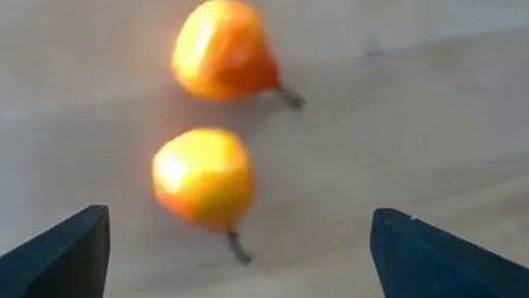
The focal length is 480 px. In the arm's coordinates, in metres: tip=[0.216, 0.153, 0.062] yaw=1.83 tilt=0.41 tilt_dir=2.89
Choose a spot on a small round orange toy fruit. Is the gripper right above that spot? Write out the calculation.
Small round orange toy fruit: pixel (204, 182)
Spot straight below the gripper: (207, 217)
Gap right in the picture ~ -0.001 m
Gap up in the picture ~ 0.011 m
Picture right, in the arm's axes = (cos(yaw), sin(yaw)) = (cos(1.83), sin(1.83)) = (-0.256, 0.967)
Picture up, in the arm's axes = (-sin(yaw), cos(yaw)) = (-0.967, -0.256)
Move = gap right * picture right + gap up * picture up = -0.001 * (-0.256, 0.967) + 0.011 * (-0.967, -0.256) = (-0.010, -0.004) m
New position = tip + move = (0.216, 0.153) + (-0.010, -0.004) = (0.206, 0.149) m
Length of the move = sqrt((-0.010)**2 + (-0.004)**2) = 0.011 m
Lined up (within 0.02 m)? 0.011 < 0.02, so yes
